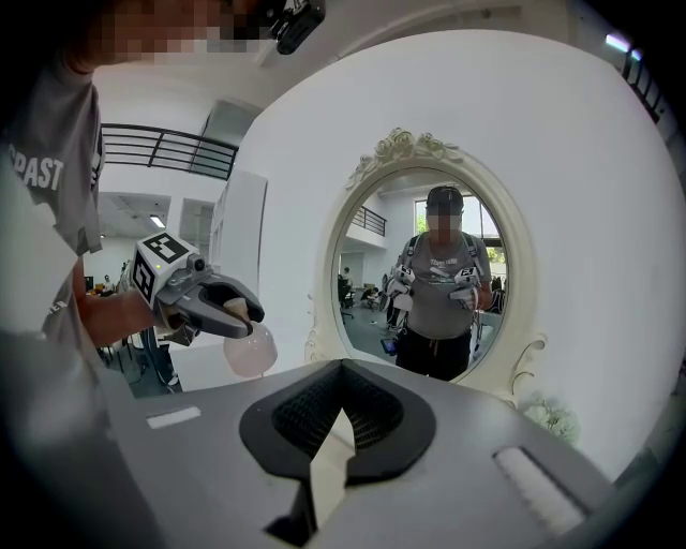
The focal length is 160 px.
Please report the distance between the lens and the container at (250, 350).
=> Estimated at 16.6cm.
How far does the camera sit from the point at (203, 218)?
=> Somewhere near 235.2cm.
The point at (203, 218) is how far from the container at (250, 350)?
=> About 352.1cm.
